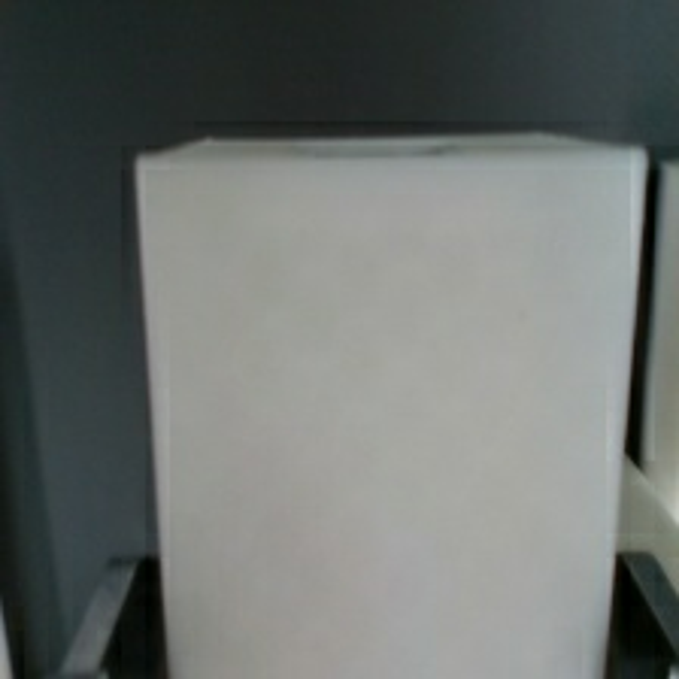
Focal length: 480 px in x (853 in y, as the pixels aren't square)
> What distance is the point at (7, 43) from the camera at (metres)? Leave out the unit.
0.222
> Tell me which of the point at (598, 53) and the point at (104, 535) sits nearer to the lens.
point at (598, 53)
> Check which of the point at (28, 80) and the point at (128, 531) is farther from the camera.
point at (128, 531)
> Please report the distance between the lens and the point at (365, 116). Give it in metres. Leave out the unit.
0.226
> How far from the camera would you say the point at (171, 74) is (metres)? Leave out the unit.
0.223
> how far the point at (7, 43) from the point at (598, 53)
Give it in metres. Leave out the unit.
0.275
